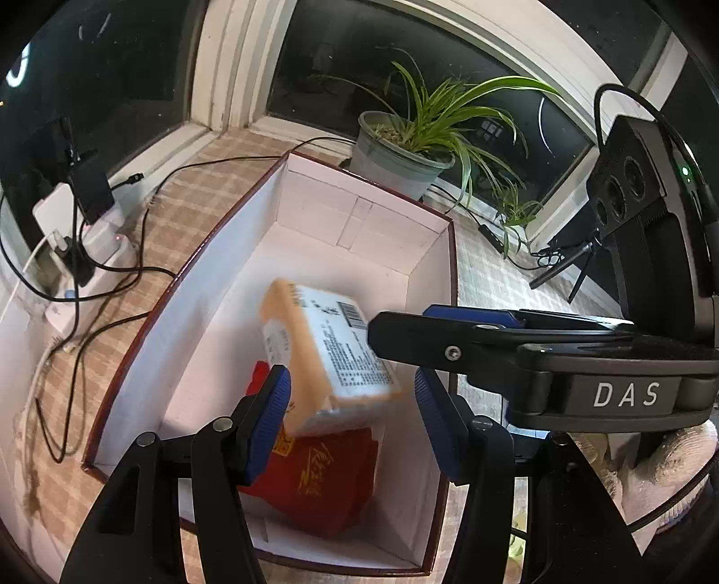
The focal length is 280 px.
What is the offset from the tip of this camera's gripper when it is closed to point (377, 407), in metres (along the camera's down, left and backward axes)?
(0.033, -0.014, -0.038)

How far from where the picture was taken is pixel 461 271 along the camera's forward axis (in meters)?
0.39

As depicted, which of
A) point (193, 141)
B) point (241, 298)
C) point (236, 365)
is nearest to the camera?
point (236, 365)

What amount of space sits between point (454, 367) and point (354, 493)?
0.13 meters

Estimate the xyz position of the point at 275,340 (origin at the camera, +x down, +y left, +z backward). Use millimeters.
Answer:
(26, 54, -182)

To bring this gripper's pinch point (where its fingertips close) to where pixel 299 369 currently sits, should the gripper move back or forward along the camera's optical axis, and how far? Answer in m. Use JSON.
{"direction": "forward", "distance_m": 0.026}

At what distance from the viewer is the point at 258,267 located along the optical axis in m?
0.27

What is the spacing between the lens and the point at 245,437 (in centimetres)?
7.1

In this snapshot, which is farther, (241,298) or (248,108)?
(248,108)

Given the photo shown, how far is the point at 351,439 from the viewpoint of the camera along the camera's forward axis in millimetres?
173

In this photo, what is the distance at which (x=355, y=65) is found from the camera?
33.6 centimetres

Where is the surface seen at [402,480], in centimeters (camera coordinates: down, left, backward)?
(11.9, -3.1, -15.6)

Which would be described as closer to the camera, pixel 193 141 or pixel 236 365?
pixel 236 365

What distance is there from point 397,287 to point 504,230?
0.919 feet

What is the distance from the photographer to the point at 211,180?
1.037 ft

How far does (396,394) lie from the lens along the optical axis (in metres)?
0.18

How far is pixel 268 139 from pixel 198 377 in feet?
1.34

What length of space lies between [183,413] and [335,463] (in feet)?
0.40

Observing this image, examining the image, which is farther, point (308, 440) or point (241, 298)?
point (241, 298)

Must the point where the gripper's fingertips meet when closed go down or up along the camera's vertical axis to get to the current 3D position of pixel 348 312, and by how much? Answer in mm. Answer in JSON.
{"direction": "up", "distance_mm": 27}

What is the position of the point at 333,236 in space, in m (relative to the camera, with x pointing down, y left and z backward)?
(-0.071, 0.025, -0.302)

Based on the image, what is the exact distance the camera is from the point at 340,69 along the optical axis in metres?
0.34

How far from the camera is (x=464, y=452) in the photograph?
0.07m

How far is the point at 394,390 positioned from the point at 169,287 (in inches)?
6.00

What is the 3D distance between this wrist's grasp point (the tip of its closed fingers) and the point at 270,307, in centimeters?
9.3

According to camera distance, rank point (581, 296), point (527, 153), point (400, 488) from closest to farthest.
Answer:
point (400, 488) < point (527, 153) < point (581, 296)

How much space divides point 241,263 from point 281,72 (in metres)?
0.38
